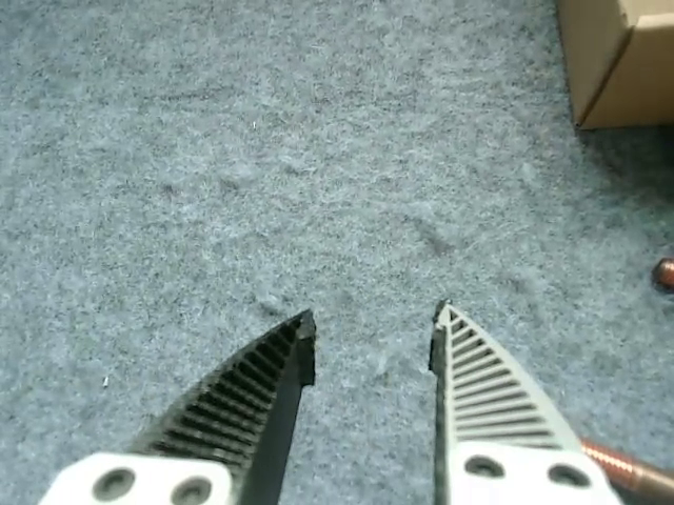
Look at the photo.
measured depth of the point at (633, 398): 0.145 m.
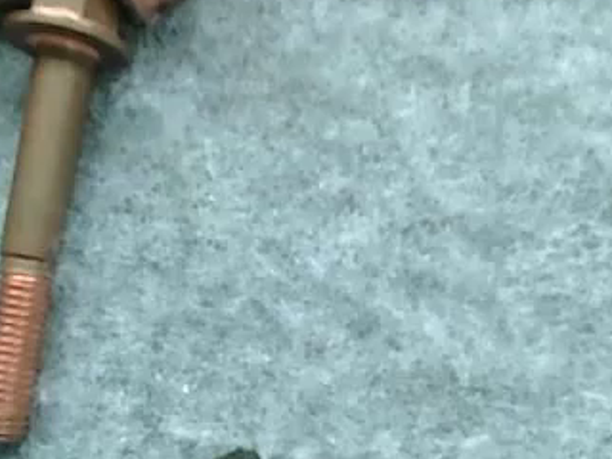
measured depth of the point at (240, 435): 0.137 m.
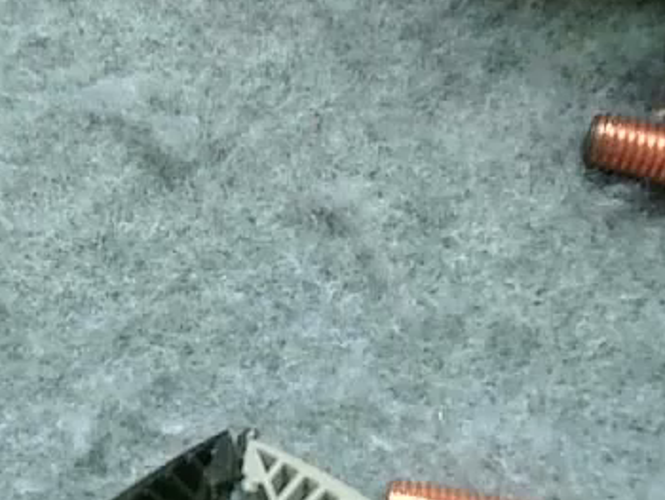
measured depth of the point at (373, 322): 0.139 m.
